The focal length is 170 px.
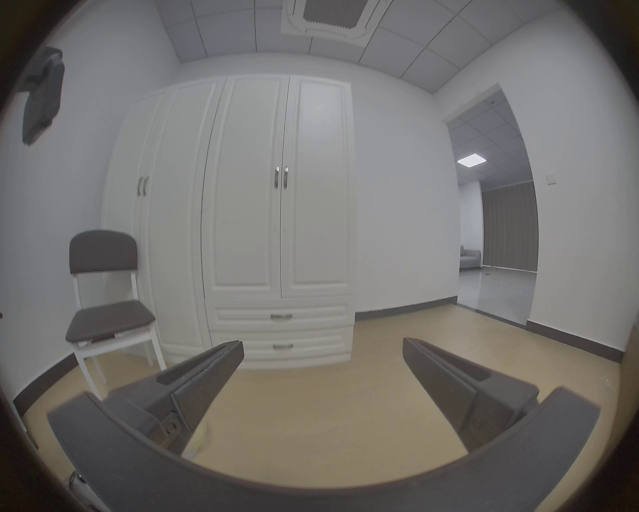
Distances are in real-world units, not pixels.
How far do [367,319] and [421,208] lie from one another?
4.135 feet

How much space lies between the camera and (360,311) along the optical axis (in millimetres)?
1550

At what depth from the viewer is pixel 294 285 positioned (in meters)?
0.856

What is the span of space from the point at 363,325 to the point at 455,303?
1.392m

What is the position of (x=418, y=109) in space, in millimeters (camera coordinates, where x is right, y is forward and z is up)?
(1230, 1549, 1813)

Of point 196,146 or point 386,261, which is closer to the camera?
point 196,146

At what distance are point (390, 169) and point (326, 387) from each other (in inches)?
71.22

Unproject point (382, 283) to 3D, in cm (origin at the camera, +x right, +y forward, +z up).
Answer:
(60.5, 157.5, -25.2)

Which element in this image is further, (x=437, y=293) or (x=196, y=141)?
(x=437, y=293)

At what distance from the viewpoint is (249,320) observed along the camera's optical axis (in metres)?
0.819

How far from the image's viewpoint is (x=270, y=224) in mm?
813

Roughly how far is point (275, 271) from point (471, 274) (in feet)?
16.781

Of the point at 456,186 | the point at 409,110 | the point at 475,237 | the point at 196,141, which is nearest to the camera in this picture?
the point at 196,141

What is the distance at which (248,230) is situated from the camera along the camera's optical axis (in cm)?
79.4

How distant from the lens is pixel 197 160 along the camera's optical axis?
2.324ft

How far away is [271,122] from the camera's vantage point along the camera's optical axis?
76.9cm

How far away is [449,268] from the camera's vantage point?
1761 mm

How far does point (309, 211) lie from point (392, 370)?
1.001 m

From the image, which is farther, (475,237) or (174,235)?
(475,237)

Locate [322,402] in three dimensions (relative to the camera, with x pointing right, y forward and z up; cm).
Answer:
(1.6, 64.4, -66.6)

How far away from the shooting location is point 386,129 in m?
1.467

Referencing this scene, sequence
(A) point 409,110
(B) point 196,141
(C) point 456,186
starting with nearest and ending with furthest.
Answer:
(B) point 196,141 → (A) point 409,110 → (C) point 456,186

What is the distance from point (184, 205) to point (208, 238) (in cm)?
22.3
